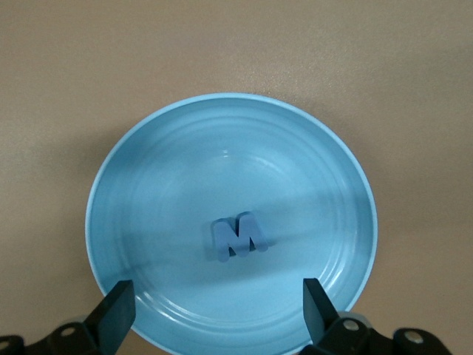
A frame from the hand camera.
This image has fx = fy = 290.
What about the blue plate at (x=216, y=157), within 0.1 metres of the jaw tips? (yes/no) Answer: yes
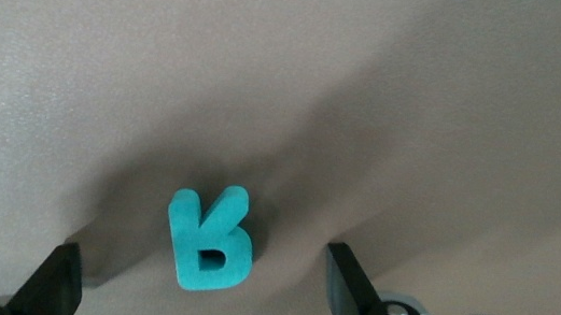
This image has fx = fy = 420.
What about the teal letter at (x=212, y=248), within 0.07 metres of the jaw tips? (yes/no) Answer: yes
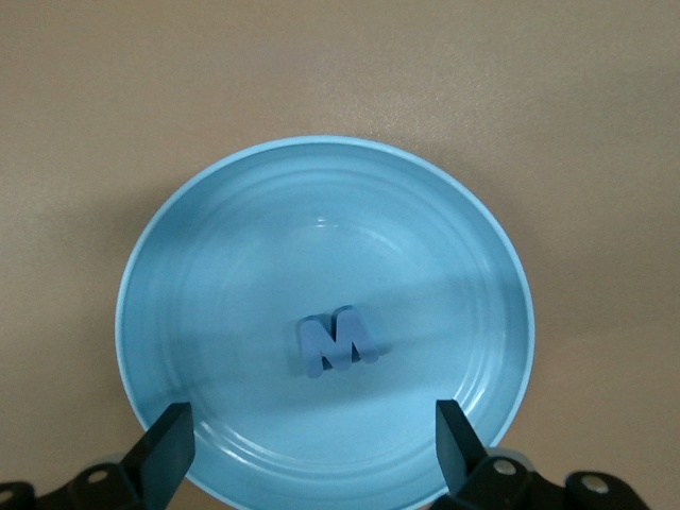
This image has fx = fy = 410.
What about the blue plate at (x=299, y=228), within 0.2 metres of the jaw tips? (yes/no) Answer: yes
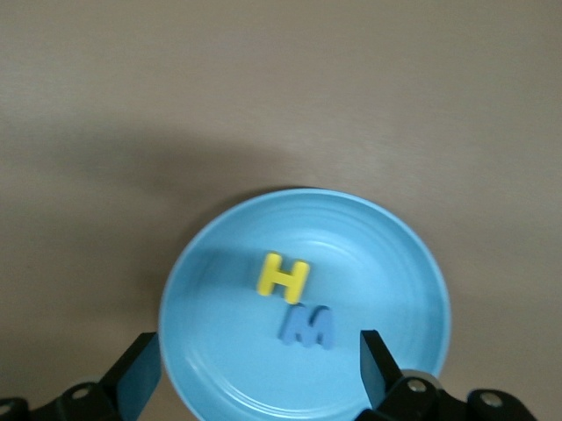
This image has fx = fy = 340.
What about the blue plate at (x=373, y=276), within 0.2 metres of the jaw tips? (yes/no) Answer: yes
